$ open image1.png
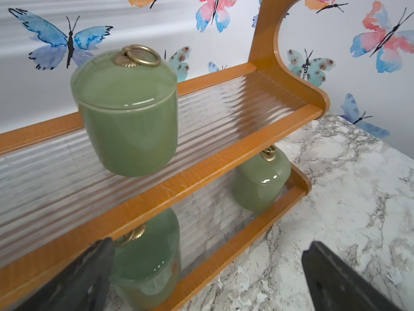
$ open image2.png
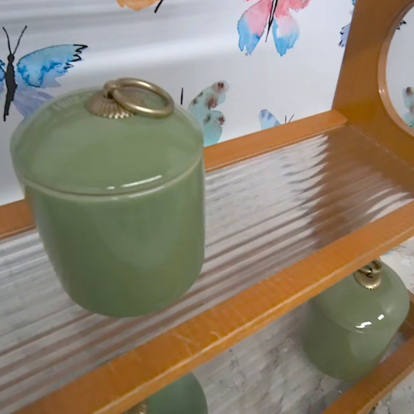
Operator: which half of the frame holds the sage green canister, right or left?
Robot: Left.
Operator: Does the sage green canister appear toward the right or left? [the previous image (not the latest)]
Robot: Left.
